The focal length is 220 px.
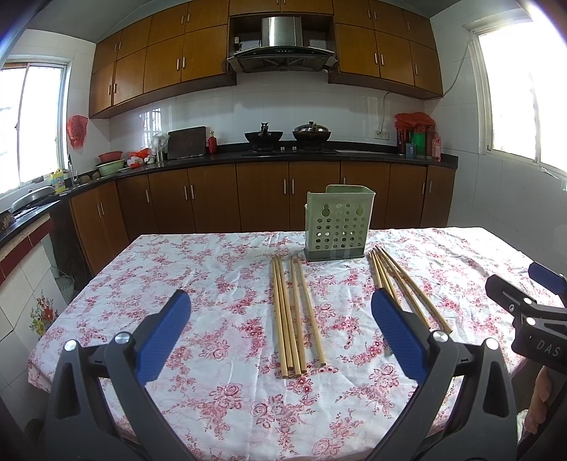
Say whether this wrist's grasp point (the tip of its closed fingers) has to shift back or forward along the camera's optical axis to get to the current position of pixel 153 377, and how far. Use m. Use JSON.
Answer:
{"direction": "back", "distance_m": 0.069}

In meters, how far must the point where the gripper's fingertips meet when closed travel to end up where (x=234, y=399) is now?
0.157

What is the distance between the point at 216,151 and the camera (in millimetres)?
1904

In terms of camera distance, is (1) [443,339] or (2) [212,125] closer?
(1) [443,339]

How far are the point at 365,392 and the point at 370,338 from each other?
83 mm

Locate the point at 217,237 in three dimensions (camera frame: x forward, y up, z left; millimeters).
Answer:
(552, -16, 169)

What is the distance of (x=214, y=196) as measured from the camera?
61.43 inches

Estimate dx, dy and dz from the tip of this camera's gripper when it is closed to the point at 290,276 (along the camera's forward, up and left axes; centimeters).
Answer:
(26.2, -4.7, -1.4)

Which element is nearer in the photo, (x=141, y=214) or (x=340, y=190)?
(x=340, y=190)

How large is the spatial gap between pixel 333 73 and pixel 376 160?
0.912m

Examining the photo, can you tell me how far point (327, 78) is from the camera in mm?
1701

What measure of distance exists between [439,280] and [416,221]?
1591mm

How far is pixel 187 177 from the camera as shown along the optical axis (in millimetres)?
1498

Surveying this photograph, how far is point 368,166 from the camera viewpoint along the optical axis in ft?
4.892

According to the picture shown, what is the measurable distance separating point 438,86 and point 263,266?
2.329m

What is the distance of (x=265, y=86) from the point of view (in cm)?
173.3

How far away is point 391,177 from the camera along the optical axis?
1.520m

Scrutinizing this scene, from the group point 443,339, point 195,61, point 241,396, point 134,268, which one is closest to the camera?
point 443,339

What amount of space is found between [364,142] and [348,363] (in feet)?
7.074

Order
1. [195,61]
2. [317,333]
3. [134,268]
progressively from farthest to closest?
[195,61], [134,268], [317,333]

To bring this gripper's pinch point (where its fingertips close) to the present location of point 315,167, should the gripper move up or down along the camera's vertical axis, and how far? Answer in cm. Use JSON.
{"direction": "up", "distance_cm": 49.3}

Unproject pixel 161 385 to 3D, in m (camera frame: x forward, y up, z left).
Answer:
(0.176, -0.178, 0.139)

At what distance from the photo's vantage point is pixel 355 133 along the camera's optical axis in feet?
6.282

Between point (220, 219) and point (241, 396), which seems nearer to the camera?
point (241, 396)

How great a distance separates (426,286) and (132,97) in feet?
7.787

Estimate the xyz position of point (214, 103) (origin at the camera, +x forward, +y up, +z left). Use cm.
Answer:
(178.2, 124.3, 65.3)

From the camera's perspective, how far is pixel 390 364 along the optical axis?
0.204 metres
